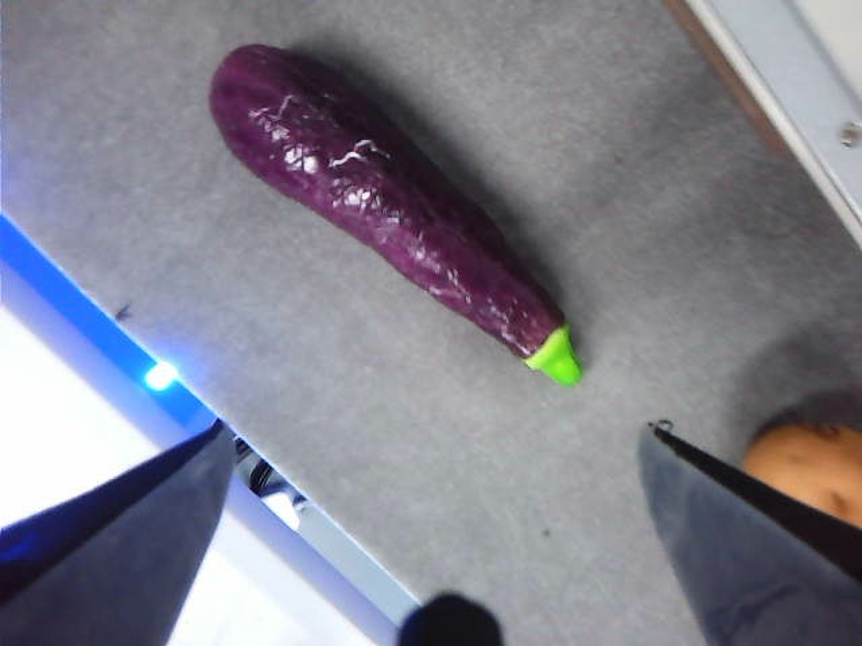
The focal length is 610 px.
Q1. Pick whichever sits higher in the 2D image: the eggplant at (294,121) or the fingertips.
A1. the eggplant at (294,121)

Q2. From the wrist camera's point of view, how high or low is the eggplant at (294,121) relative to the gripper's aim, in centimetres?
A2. 6.2 up

